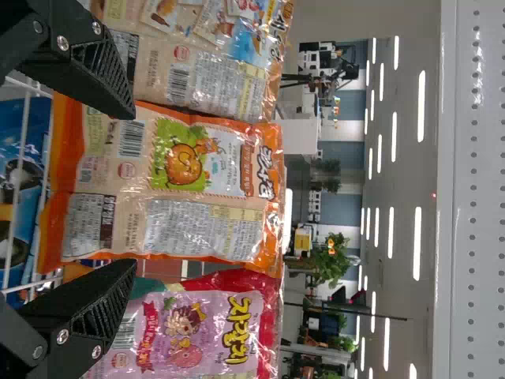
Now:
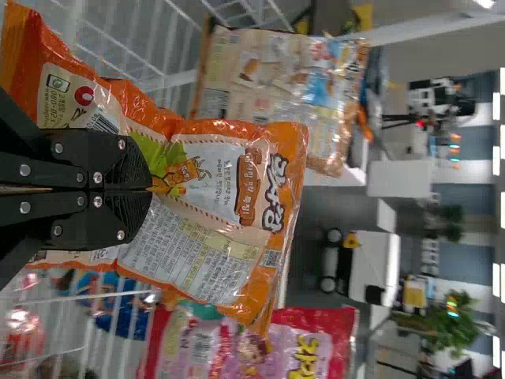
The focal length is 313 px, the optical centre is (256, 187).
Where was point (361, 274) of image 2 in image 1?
hidden
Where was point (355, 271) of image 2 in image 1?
hidden
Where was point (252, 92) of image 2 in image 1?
[168, 39]
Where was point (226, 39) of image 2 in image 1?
out of view
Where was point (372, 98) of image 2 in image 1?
hidden
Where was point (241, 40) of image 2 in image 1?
out of view
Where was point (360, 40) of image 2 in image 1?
out of view
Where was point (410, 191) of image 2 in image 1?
[300, 148]
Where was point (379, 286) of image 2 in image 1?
hidden
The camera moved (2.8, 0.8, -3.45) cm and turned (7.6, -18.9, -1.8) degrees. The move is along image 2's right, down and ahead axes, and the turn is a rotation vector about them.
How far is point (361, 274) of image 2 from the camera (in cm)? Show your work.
Match in image 1: hidden, so can't triangulate
Depth ≈ 309.7 cm
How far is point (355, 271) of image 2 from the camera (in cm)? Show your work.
Match in image 1: hidden, so can't triangulate
Depth ≈ 314.3 cm
